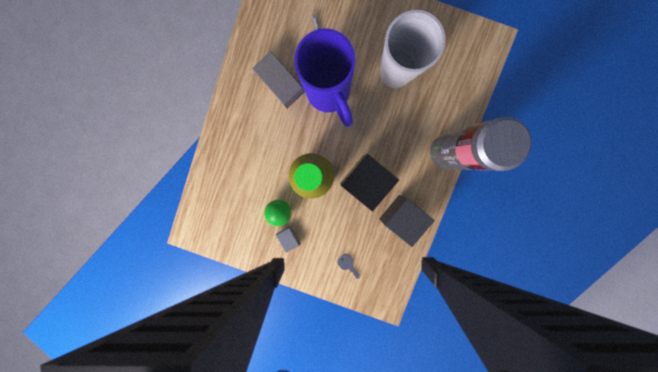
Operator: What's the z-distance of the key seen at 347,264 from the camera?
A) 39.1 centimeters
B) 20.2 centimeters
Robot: A)
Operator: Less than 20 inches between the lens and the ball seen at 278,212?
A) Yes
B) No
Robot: A)
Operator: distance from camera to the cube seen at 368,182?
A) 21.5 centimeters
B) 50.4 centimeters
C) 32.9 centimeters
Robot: C)
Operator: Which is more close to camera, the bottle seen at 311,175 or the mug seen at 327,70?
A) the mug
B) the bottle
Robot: B)
